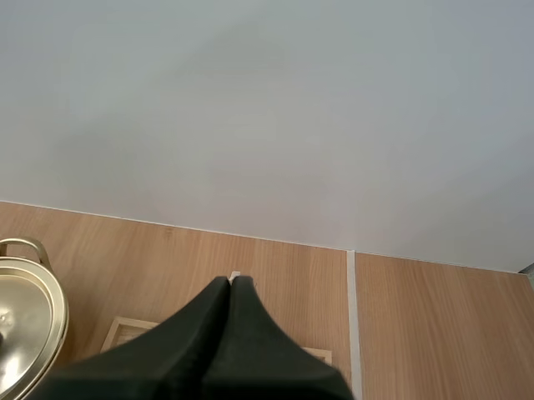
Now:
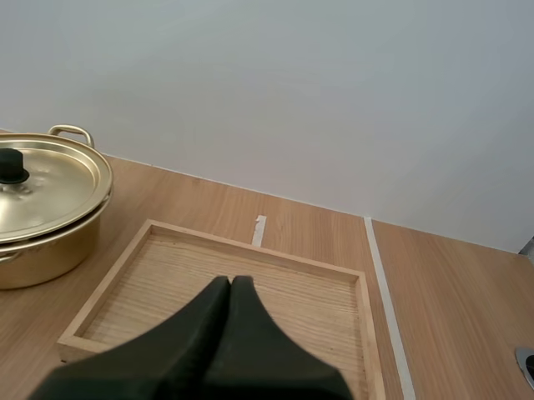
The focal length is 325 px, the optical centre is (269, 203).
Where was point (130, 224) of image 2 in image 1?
[104, 311]
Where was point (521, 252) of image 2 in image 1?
[521, 272]
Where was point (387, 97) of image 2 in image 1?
[355, 159]
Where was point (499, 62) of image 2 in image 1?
[495, 121]
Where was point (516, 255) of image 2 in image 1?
[515, 275]
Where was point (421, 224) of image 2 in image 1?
[409, 252]
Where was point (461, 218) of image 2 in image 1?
[453, 248]
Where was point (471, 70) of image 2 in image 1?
[459, 130]
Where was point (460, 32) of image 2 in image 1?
[442, 95]
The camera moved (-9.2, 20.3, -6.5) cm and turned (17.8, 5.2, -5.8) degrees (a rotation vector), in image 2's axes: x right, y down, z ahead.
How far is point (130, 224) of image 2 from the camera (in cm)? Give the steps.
Same point in image 1: (104, 311)
Lens distortion: small
With the camera's turn undone = (104, 311) rotated by (-17.8, -5.2, 5.8) degrees = (13, 427)
Shift in y = 427 - 224 = 203 px
Pixels from centre = 427 - 203 = 224 px
Depth = (focal length * move down - pixels from centre * move ahead) / shift = (325 * 20.3 - 224 * (-6.5)) / 203 = (6597.5 - (-1456)) / 203 = 8053.5 / 203 = 39.7 cm
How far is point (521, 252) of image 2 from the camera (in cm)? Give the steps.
Same point in image 1: (521, 272)
Lens distortion: small
With the camera's turn undone = (521, 272) rotated by (-17.8, -5.2, 5.8) degrees = (492, 407)
Shift in y = 407 - 252 = 155 px
Pixels from centre = 407 - 203 = 204 px
Depth = (focal length * move down - pixels from centre * move ahead) / shift = (325 * 20.3 - 204 * (-6.5)) / 155 = (6597.5 - (-1326)) / 155 = 7923.5 / 155 = 51.1 cm
